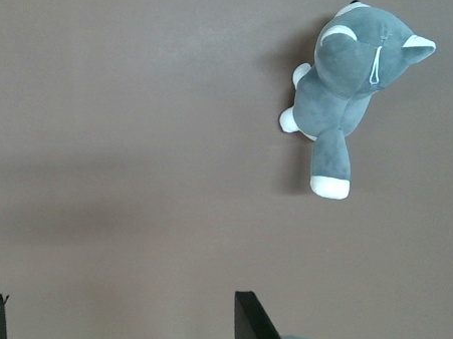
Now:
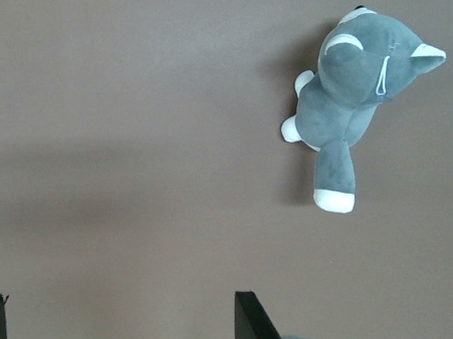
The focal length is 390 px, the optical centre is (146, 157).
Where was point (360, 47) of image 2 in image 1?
[353, 37]
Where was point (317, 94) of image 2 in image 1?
[314, 85]
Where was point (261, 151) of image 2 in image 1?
[260, 142]
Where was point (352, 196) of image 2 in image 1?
[347, 182]
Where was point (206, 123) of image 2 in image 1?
[207, 114]
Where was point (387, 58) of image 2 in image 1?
[379, 48]
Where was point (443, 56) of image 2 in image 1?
[433, 47]
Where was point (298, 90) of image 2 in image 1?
[296, 82]
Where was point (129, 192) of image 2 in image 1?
[132, 180]
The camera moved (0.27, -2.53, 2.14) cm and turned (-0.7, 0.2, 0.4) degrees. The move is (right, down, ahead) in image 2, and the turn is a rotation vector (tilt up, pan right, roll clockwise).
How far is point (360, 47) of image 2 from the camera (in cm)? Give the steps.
Match in image 1: (353, 37)
Lens distortion: small
With the camera's turn undone = (353, 37) rotated by (0.7, -0.2, -0.4) degrees = (351, 31)
Parallax in y = 31 - 47 = -16 px
Pixels from centre = 31 - 157 = -126 px
Depth = (focal length · move down - pixels from centre · move ahead) / parallax = (390 · (-2.53) - (-126) · 2.14) / (-16) = (-986.7 - (-269.64)) / (-16) = -717.06 / (-16) = 44.8 cm
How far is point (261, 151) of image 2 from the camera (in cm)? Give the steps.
Match in image 1: (260, 142)
Lens distortion: small
With the camera's turn undone = (260, 142) rotated by (0.7, -0.2, -0.4) degrees = (258, 136)
Parallax in y = 136 - 151 = -15 px
Pixels from centre = 136 - 157 = -21 px
Depth = (focal length · move down - pixels from centre · move ahead) / parallax = (390 · (-2.53) - (-21) · 2.14) / (-15) = (-986.7 - (-44.94)) / (-15) = -941.76 / (-15) = 62.8 cm
